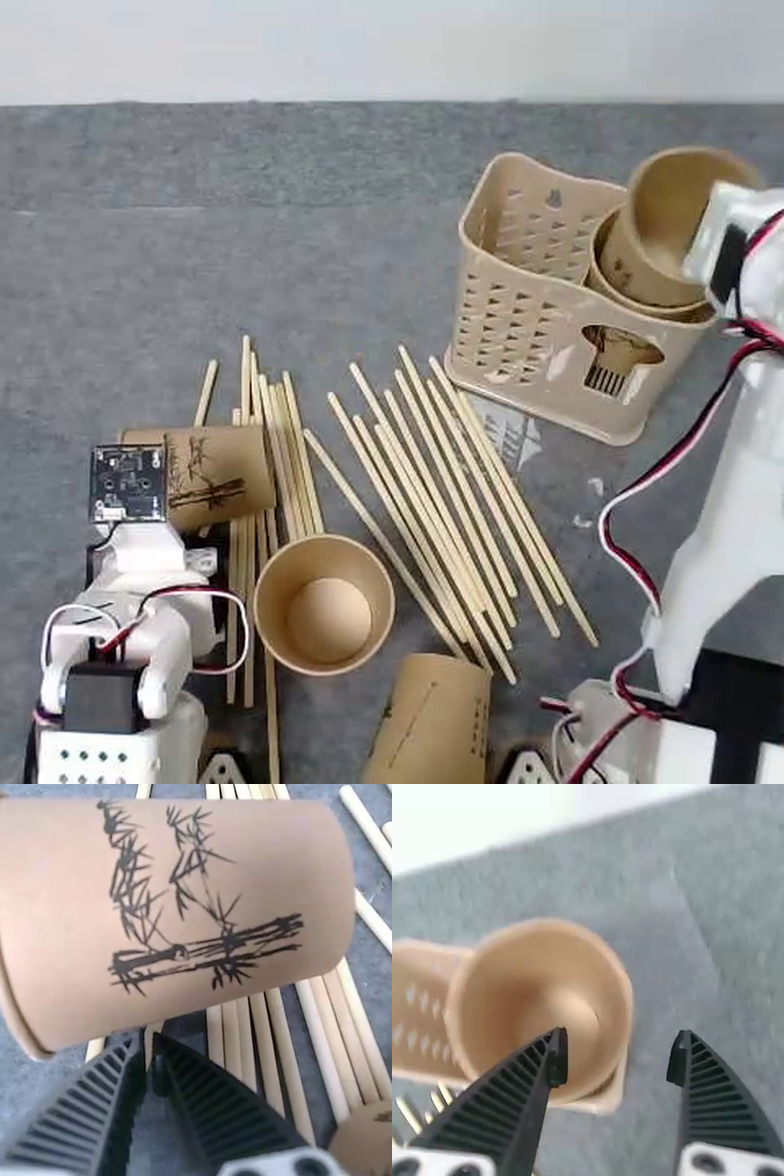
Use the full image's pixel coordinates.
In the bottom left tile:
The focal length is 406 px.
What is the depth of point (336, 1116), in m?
0.148
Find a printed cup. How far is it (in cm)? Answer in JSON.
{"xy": [160, 911], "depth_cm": 7.9}
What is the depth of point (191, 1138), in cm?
8.5
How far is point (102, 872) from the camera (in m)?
0.077
